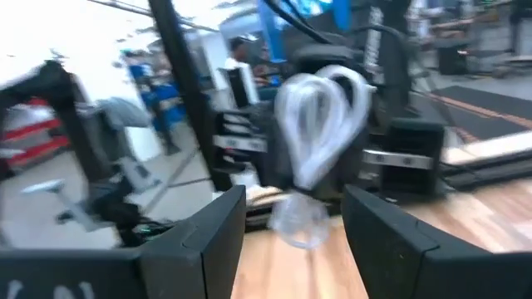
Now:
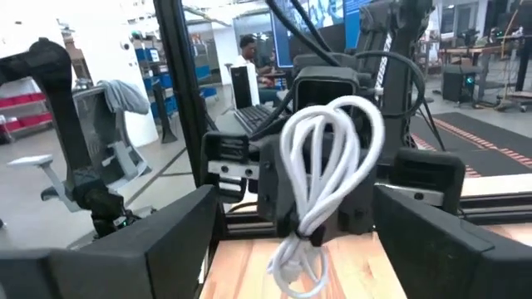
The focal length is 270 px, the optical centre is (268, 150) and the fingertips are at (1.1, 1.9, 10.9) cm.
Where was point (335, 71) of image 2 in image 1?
[328, 49]
